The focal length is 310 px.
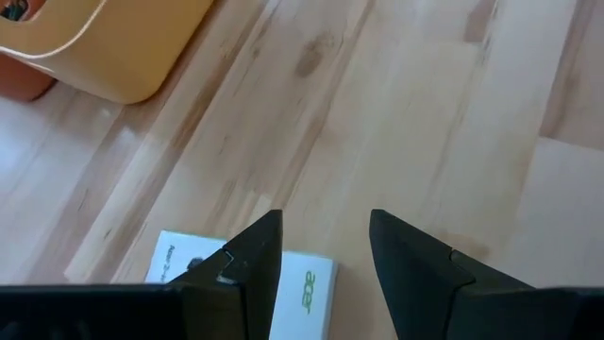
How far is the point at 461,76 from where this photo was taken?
20.1 centimetres

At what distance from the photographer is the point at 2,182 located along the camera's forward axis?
11.25 inches

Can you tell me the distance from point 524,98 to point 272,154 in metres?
0.16

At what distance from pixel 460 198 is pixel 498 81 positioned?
0.08 metres

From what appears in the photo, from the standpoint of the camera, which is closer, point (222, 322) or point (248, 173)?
point (222, 322)

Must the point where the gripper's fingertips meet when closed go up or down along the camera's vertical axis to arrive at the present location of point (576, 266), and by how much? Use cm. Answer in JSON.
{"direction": "down", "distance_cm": 2.7}

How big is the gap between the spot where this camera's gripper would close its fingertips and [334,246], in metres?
0.08

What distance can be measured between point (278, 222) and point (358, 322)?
105 mm

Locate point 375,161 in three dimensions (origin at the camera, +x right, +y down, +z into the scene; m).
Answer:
(0.045, -0.007, 0.196)

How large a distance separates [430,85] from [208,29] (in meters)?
0.21

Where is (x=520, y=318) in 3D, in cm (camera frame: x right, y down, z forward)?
(3.2, 2.2, 4.5)

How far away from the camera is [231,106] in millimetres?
245

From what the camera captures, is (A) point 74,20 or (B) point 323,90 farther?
(A) point 74,20

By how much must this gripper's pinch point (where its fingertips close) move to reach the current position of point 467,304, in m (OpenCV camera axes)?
(0.020, 0.005, -0.053)

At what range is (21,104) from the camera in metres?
0.32

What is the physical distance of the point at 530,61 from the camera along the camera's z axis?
0.631ft

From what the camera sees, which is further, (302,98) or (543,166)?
(302,98)

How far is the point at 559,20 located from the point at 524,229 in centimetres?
14.4

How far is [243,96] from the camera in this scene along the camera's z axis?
24.5cm

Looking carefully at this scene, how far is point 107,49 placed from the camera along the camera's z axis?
210mm

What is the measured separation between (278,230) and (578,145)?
18.0cm

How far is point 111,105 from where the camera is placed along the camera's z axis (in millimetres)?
283

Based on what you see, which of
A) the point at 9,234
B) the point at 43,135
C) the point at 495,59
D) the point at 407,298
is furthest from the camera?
the point at 43,135

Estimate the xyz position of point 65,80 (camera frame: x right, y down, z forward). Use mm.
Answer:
(-192, -74, 243)

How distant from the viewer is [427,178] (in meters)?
0.18

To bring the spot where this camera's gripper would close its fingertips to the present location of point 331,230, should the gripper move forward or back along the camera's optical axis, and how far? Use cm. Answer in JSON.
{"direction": "forward", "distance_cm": 7.8}

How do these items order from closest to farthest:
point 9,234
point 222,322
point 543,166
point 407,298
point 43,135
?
point 222,322 → point 407,298 → point 543,166 → point 9,234 → point 43,135
